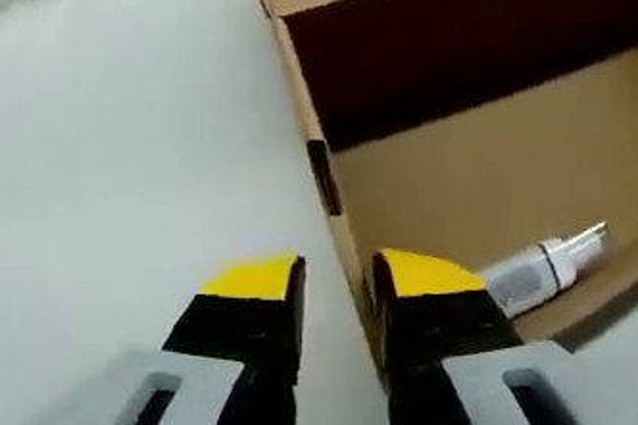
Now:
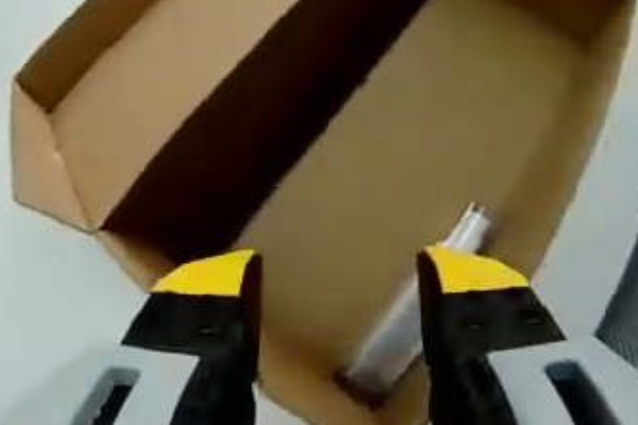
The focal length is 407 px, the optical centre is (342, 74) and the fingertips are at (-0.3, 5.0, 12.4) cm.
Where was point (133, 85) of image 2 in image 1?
out of view
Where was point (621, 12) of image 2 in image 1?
out of view
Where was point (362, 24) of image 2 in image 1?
[563, 31]
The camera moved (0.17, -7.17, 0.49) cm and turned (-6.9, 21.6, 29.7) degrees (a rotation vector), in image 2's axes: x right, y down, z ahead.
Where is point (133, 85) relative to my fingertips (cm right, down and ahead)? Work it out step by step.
Match in image 1: out of view, so can't triangulate
Depth ≈ 20.4 cm
Right of the camera ≈ -11.6 cm
Down from the camera ≈ 0.6 cm
Offset = (right, down, depth) - fingertips = (-11.6, 0.6, 20.4) - (-0.3, 5.0, 12.4) = (-11.3, -4.4, 8.0) cm
If I closed now, would that point be between the fingertips? no
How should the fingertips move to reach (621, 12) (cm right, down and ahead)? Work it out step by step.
Match in image 1: out of view, so can't triangulate
Depth ≈ 21.5 cm
Right of the camera ≈ 18.0 cm
Down from the camera ≈ -4.0 cm
Offset = (right, down, depth) - fingertips = (18.0, -4.0, 21.5) - (-0.3, 5.0, 12.4) = (18.3, -9.0, 9.1) cm
If I closed now, would that point be between the fingertips? no
